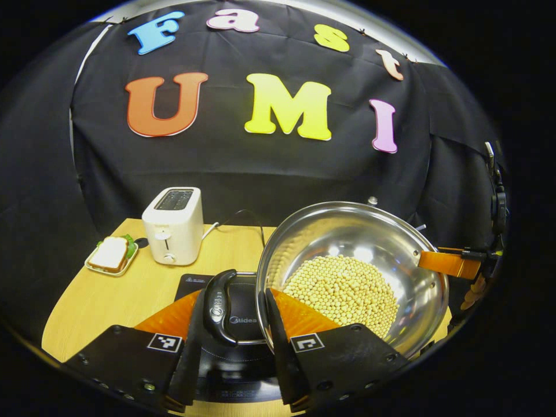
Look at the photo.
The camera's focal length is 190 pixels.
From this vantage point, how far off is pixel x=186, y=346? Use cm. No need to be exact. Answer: ~5 cm
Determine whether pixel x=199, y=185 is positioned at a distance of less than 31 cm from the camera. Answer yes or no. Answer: no
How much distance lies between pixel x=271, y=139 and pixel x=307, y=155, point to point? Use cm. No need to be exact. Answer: ~16 cm
